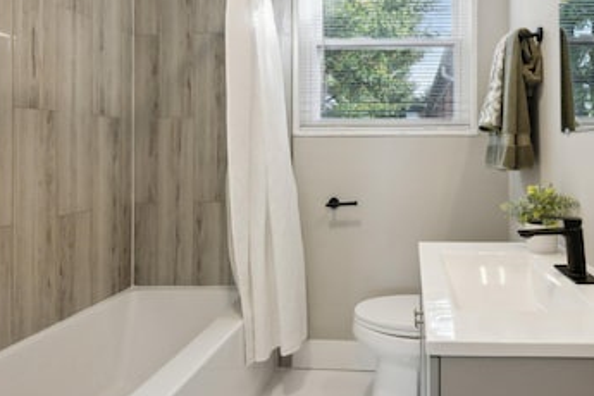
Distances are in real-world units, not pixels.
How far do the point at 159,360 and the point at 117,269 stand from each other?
50cm

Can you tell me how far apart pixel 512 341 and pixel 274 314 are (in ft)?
5.37

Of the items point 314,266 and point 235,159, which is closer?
point 235,159

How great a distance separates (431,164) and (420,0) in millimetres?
889

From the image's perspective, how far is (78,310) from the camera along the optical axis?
7.83ft

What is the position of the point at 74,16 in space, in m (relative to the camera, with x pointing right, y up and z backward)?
(-0.95, 0.82, -2.23)

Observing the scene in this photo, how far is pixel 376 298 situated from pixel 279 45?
1.38 metres

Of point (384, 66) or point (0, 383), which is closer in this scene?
point (0, 383)

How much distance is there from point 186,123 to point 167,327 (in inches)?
41.1

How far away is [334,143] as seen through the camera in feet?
8.16

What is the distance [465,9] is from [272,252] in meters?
1.58

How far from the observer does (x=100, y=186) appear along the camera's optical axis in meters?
2.48

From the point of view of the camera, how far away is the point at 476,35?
2.24m

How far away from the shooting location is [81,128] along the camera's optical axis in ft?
7.64

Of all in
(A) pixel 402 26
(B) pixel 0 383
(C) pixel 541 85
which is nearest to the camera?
(C) pixel 541 85

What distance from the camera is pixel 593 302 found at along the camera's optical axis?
941 mm

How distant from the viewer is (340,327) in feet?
8.40

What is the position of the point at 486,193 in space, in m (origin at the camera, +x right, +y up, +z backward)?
(1.00, 0.02, -2.31)

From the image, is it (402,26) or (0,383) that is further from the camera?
(402,26)

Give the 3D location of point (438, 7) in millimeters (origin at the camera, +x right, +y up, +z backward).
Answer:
(757, 1027, -2309)

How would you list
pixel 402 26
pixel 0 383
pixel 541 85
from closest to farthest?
pixel 541 85
pixel 0 383
pixel 402 26

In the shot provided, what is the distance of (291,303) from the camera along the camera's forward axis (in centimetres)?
231

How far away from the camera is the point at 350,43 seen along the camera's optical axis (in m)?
2.44
